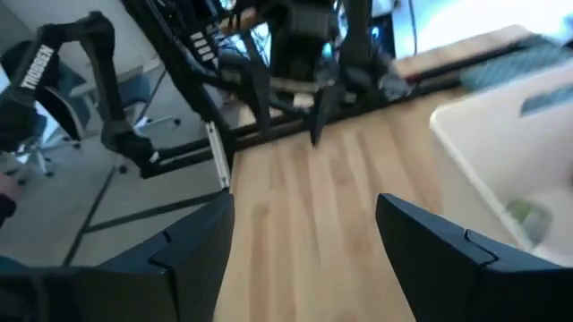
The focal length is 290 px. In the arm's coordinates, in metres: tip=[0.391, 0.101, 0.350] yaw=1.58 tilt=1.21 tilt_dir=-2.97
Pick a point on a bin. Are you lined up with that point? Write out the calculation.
Bin: pixel (501, 134)
Going straight down, the gripper lands: below the image
Error right in the image ≈ 0.175 m
Error up in the image ≈ 0.202 m
Image right, in the arm's axes = (cos(yaw), sin(yaw)) = (cos(1.58), sin(1.58)) = (-0.009, 1.000)
Image up, in the arm's axes = (-sin(yaw), cos(yaw)) = (-1.000, -0.009)
Move = error right × image right + error up × image up = 0.175 × (-0.009, 1.000) + 0.202 × (-1.000, -0.009) = (-0.204, 0.173) m
New position = tip + move = (0.391, 0.101) + (-0.204, 0.173) = (0.187, 0.274) m
Distance to move = √((-0.204)² + 0.173²) = 0.267 m
Lined up (within 0.02 m)? 0.267 ≥ 0.02, so no
